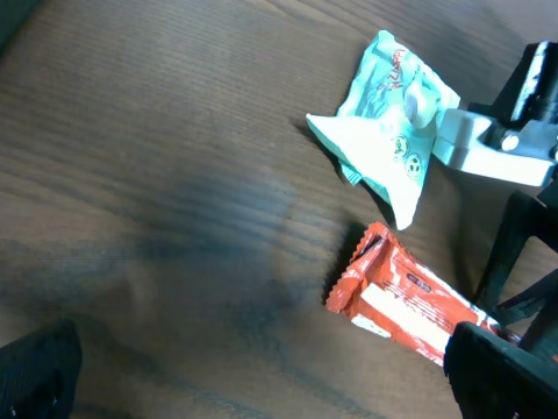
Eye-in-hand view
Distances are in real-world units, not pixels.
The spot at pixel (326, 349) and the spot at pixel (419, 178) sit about 11.2 centimetres from each other.
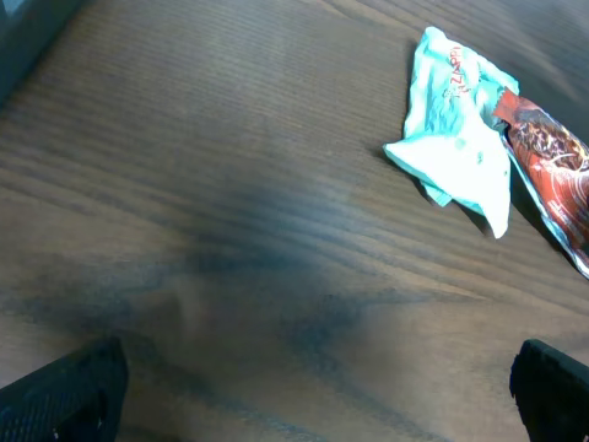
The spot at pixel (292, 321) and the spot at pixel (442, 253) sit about 9.5 centimetres from each other.
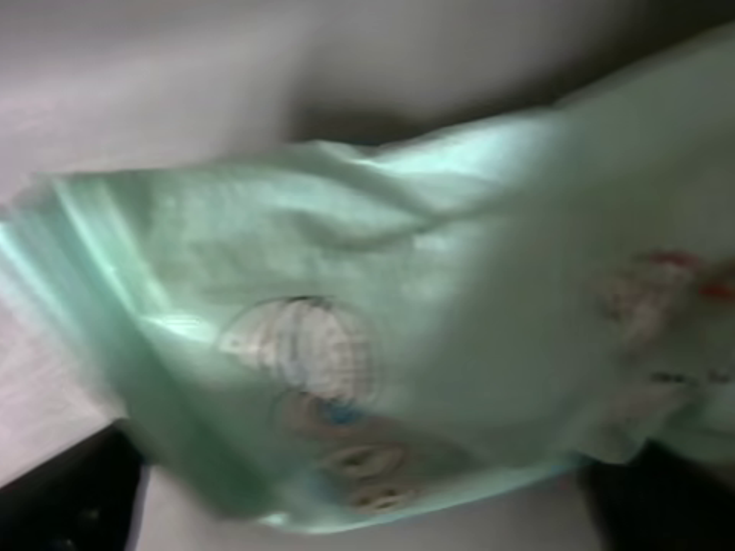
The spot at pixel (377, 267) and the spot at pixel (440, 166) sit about 1.9 centimetres from each other.
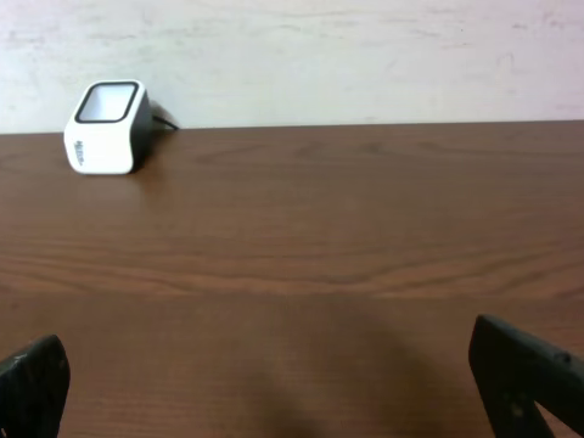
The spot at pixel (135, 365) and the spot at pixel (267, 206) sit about 21.6 centimetres from each other.
